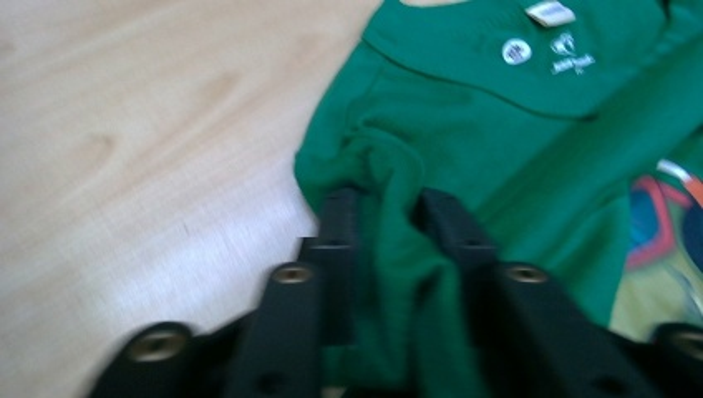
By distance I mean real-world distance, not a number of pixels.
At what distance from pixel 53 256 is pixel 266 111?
8.2 cm

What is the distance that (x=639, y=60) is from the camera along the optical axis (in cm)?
13.5

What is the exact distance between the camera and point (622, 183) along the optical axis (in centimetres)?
10.4

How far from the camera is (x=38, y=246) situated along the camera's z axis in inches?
4.43

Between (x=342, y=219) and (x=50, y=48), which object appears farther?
(x=50, y=48)

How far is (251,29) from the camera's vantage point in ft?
0.484

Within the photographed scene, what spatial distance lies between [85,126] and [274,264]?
3.47 inches

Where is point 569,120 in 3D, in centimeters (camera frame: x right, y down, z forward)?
(7.4, -2.7, 12.1)

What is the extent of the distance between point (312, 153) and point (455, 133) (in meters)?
0.047

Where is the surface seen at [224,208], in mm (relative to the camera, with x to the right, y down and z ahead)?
(-42, 3, 118)

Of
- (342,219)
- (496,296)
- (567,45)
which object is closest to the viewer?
(496,296)

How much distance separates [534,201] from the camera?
101 mm

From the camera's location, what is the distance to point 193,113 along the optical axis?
5.19 inches

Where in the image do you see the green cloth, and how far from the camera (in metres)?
(499, 150), 0.113 metres

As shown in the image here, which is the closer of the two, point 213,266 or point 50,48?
point 213,266

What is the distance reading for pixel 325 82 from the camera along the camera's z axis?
0.439ft

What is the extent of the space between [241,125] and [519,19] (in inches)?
4.71

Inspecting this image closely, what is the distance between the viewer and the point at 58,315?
10.5cm
